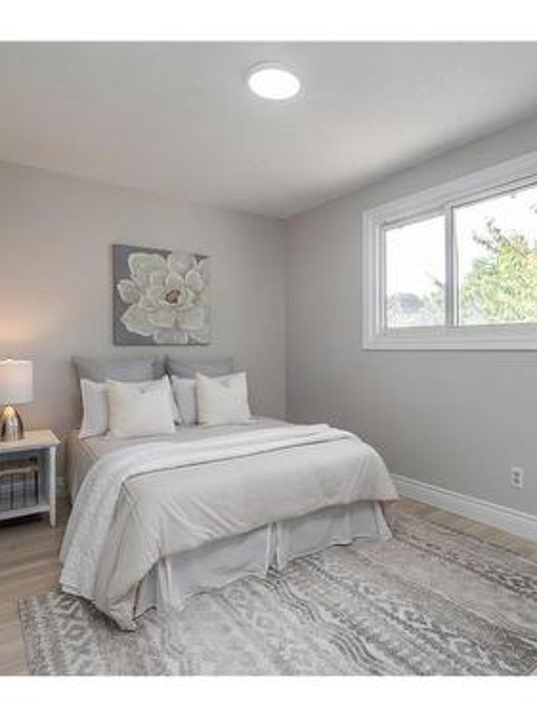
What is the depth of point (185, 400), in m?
3.343
